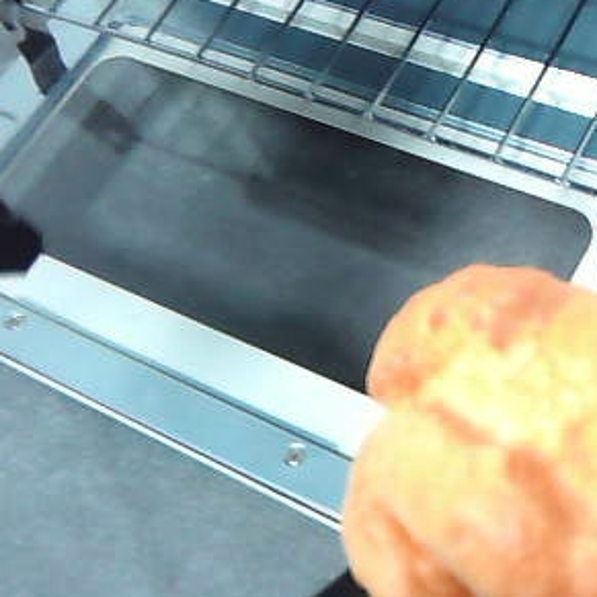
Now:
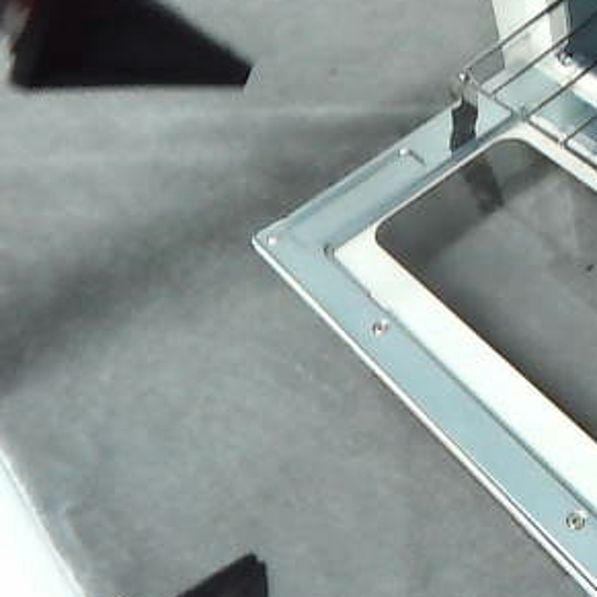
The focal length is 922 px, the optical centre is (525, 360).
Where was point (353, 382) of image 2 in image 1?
[27, 393]
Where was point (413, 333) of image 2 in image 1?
[59, 315]
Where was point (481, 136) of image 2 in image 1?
[73, 67]
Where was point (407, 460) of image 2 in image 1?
[113, 457]
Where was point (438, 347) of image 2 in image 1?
[92, 322]
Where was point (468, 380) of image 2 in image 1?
[137, 346]
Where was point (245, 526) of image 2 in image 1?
out of view
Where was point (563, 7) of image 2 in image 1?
out of view
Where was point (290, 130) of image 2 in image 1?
out of view
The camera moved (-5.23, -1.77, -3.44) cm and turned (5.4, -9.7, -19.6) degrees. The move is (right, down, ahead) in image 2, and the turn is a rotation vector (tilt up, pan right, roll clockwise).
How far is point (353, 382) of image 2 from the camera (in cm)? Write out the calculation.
In image 1: (27, 393)
Lens distortion: small
With the camera's turn undone = (27, 393) rotated by (-5.4, 9.7, 19.6) degrees = (213, 341)
Parallax in x = 213 - 353 = -140 px
Pixels from centre = 213 - 525 = -312 px
Depth = (focal length * move right - pixels from centre * move ahead) / parallax = (922 * (-5.23) - (-312) * (-3.44)) / (-140) = (-4822.06 - 1073.28) / (-140) = -5895.34 / (-140) = 42.1 cm
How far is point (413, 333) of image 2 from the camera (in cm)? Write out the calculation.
In image 1: (59, 315)
Lens distortion: small
With the camera's turn undone = (59, 315) rotated by (-5.4, 9.7, 19.6) degrees = (265, 283)
Parallax in x = 265 - 413 = -148 px
Pixels from centre = 265 - 525 = -260 px
Depth = (focal length * move right - pixels from centre * move ahead) / parallax = (922 * (-5.23) - (-260) * (-3.44)) / (-148) = (-4822.06 - 894.4) / (-148) = -5716.46 / (-148) = 38.6 cm
